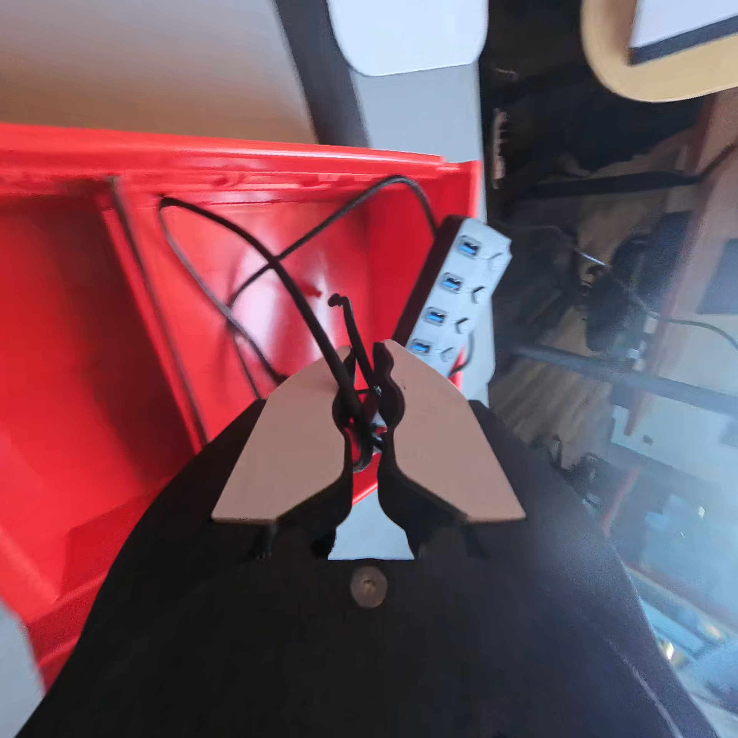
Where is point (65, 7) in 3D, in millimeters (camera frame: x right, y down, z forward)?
(-139, -165, 141)

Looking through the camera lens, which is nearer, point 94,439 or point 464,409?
point 464,409

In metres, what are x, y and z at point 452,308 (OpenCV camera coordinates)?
(0.053, -0.039, 0.199)

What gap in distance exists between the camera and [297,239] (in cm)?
23.9

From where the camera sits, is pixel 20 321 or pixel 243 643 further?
pixel 20 321

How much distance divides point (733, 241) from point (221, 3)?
2330mm

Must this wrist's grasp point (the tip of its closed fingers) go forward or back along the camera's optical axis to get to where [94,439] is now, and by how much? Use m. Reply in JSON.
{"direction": "forward", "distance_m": 0.053}

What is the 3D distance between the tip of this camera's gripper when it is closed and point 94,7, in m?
0.208

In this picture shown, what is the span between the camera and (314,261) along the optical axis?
0.831 ft

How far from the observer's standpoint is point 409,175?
19.0 centimetres

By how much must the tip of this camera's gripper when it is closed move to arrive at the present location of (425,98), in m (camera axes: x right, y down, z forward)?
(0.050, -0.228, 0.127)

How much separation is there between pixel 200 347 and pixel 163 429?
6.5cm

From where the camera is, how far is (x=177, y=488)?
6.9 cm

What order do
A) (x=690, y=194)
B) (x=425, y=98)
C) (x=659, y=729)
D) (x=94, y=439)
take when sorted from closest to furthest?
(x=659, y=729)
(x=94, y=439)
(x=425, y=98)
(x=690, y=194)

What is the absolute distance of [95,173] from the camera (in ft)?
0.357

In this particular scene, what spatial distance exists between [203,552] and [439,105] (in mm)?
368

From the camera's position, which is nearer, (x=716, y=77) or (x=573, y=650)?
(x=573, y=650)

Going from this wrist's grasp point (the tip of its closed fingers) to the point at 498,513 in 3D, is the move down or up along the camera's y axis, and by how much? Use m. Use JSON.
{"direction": "down", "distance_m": 0.038}

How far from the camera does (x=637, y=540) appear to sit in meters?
3.475

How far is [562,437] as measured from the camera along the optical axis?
356.1 centimetres

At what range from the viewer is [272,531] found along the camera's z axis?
0.062 meters

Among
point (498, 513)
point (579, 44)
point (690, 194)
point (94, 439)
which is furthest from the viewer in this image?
point (579, 44)

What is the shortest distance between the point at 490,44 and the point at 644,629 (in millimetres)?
1751

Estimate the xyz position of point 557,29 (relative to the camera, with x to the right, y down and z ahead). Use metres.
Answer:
(0.832, -1.500, 1.366)

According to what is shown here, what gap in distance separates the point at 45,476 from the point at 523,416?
2909 millimetres

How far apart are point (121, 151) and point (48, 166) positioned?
0.024m

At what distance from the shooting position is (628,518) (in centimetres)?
314.3
